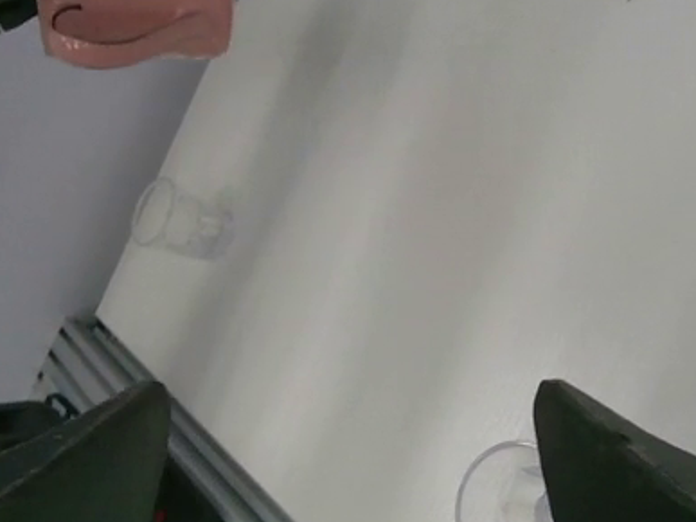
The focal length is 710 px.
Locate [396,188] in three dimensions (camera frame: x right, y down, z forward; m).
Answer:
(0.036, -0.053, 0.518)

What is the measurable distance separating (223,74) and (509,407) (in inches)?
19.92

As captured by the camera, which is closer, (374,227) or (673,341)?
(673,341)

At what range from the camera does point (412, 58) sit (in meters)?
0.551

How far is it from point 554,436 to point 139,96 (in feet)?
2.543

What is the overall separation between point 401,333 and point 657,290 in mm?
170

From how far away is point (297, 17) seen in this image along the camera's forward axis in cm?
68.9

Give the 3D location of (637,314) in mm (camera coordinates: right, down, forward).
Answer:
(151, 28, 362)

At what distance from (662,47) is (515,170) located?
0.355 feet

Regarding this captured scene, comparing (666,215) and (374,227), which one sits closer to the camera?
(666,215)

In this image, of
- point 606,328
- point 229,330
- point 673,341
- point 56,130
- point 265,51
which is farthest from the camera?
point 56,130

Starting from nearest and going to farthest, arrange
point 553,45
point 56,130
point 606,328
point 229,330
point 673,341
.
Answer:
point 673,341 → point 606,328 → point 553,45 → point 229,330 → point 56,130

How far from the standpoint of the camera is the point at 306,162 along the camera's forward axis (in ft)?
1.983

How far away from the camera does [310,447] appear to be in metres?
0.497

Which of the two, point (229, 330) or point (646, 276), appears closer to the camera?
point (646, 276)

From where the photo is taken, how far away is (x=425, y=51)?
543 millimetres

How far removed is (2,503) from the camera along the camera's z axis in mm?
81

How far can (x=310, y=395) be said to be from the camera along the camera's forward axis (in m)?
0.513

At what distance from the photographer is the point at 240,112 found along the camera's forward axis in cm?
70.8

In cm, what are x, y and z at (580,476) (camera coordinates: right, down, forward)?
(4.0, 3.7, 11.7)

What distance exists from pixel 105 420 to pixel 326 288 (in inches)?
16.74

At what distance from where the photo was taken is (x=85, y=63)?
435 millimetres

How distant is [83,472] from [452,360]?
34.9cm
